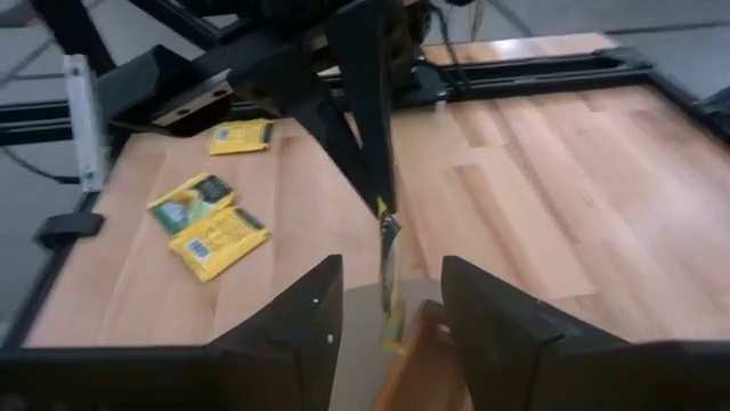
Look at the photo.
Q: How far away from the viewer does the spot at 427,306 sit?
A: 9.2 in or so.
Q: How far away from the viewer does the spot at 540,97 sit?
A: 20.5 in or so.
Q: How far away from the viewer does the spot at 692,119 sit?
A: 18.5 in or so.
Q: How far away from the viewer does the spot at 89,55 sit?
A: 16.2 in or so.
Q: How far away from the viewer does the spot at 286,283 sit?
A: 12.7 in or so.
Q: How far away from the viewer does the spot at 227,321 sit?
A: 11.8 in or so.
